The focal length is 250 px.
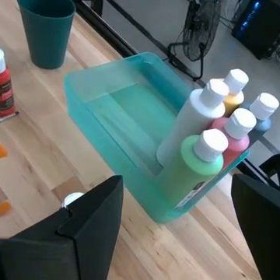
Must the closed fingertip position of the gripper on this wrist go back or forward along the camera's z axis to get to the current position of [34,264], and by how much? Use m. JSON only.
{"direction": "back", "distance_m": 0.064}

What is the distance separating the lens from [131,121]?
1.449 feet

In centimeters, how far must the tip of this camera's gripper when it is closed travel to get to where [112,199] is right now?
3.5

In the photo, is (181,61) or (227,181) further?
(181,61)

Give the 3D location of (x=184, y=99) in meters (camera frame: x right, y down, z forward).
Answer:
(0.081, -0.073, 0.456)

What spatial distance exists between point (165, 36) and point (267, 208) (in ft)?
8.01

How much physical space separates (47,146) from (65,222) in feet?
1.07

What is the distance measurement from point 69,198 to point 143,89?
1.015 ft

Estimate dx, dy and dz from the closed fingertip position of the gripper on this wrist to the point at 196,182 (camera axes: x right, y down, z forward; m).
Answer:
(0.041, 0.026, 0.152)

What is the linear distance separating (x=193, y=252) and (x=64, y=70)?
374mm

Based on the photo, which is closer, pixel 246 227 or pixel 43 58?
pixel 246 227

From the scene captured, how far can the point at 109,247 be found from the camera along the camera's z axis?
8.6cm

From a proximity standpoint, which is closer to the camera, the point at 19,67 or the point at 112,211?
the point at 112,211

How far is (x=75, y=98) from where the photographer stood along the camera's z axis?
0.36 meters

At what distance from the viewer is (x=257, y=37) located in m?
2.53

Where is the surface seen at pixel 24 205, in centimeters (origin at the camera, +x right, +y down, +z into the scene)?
(-14.0, 7.9, 31.7)

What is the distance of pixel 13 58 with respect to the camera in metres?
0.45

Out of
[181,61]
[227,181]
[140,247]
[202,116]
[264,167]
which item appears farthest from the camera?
[181,61]

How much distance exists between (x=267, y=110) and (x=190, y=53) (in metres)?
1.82

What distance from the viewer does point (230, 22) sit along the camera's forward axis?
2.91m

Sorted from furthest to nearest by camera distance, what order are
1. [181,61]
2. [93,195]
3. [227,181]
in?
[181,61] > [227,181] > [93,195]

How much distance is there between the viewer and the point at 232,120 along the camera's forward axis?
269mm

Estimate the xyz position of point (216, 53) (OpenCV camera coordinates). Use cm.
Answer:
(74.8, -83.8, 240.2)

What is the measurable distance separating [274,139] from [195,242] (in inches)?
73.10

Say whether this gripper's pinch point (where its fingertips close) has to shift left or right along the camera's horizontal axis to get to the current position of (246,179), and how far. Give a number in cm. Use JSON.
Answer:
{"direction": "right", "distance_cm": 2.3}

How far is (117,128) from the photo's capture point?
1.393 feet

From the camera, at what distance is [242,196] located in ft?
0.30
